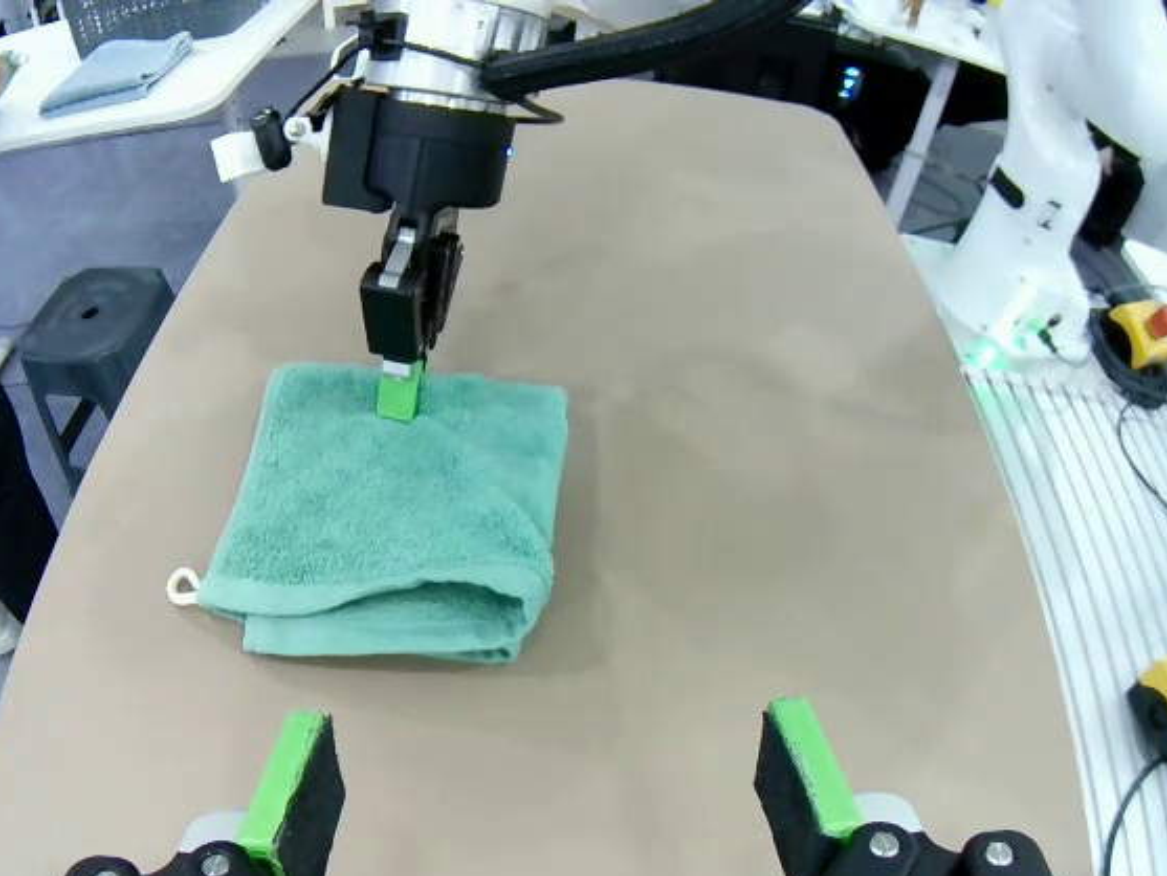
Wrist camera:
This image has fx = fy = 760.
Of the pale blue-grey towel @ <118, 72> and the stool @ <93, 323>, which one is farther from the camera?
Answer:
the stool
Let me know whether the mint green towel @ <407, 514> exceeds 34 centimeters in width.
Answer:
no
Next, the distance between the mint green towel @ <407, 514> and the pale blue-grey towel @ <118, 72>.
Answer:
83.4 centimeters
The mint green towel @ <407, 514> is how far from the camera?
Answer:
39.8 centimeters
